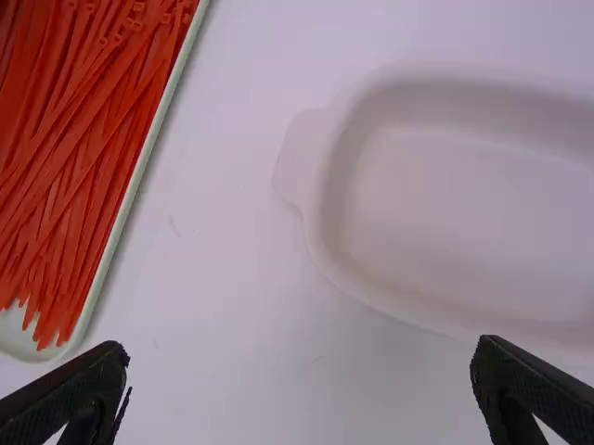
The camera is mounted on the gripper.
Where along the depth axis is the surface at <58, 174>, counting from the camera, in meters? 0.27 meters, roughly.
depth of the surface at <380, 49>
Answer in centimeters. Roughly 26 centimeters from the viewpoint.
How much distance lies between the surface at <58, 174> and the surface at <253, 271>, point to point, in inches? 7 inches or so.
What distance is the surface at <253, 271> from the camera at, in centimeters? About 24 centimeters.
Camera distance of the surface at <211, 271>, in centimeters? Depth: 25 centimeters.
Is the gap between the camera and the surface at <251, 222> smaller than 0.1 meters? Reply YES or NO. NO
